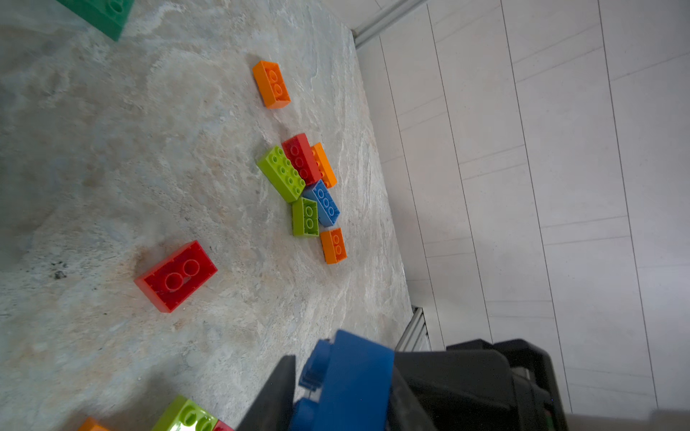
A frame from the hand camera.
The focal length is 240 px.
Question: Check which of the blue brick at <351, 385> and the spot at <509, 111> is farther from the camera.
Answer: That would be the spot at <509, 111>.

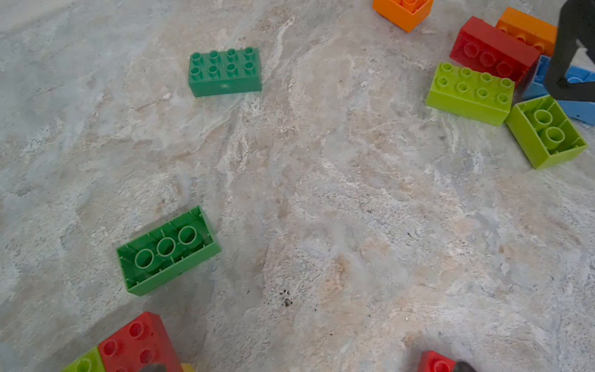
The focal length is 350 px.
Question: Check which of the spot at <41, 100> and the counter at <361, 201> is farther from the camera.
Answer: That would be the spot at <41, 100>.

